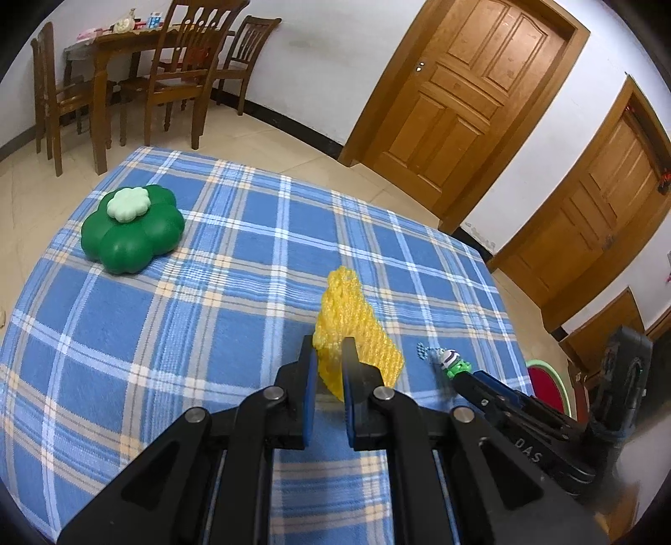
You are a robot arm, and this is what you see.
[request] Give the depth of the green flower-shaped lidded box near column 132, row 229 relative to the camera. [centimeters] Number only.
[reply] 14.8
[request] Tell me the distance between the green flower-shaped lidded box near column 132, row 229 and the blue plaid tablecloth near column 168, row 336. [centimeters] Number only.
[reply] 8.5
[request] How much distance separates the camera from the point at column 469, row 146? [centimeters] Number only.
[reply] 145.6
